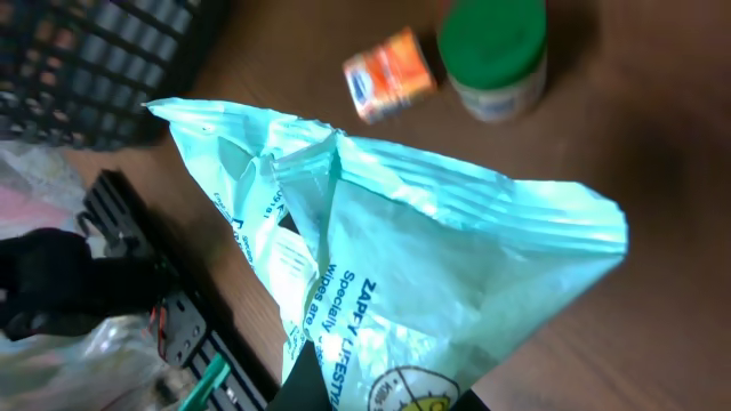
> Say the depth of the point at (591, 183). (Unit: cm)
27.1 cm.
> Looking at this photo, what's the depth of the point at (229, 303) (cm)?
40.4 cm.
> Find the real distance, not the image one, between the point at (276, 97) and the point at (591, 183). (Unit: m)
0.318 m.
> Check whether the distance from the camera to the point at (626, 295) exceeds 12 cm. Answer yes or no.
Yes.
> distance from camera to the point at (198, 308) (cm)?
39.0 cm.
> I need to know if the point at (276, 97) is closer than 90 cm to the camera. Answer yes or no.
Yes.
